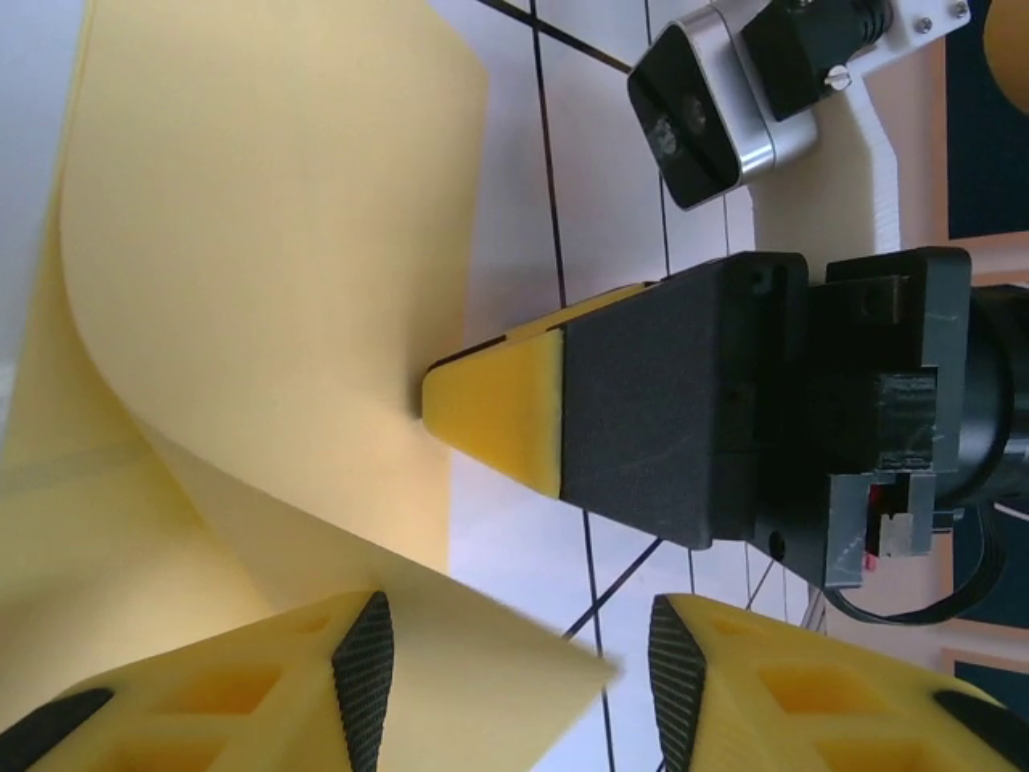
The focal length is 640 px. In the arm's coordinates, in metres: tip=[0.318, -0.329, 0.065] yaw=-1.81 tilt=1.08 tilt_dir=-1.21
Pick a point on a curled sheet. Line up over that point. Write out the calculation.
Curled sheet: pixel (243, 240)
Going straight down, the gripper lands at: (353, 587)
Gap right in the picture ≈ -0.010 m
Gap up in the picture ≈ 0.063 m
Picture right, in the arm's axes = (cos(yaw), sin(yaw)) = (cos(-1.81), sin(-1.81)) = (-0.237, -0.972)
Picture up, in the arm's axes = (-sin(yaw), cos(yaw)) = (0.972, -0.237)
Move = gap right * picture right + gap up * picture up = -0.010 * (-0.237, -0.972) + 0.063 * (0.972, -0.237) = (0.064, -0.005) m
New position = tip + move = (0.318, -0.329) + (0.064, -0.005) = (0.382, -0.334) m
Length of the move = sqrt(0.064^2 + (-0.005)^2) = 0.064 m
Lined up before the move (within 0.02 m)? 0.064 >= 0.02, so no
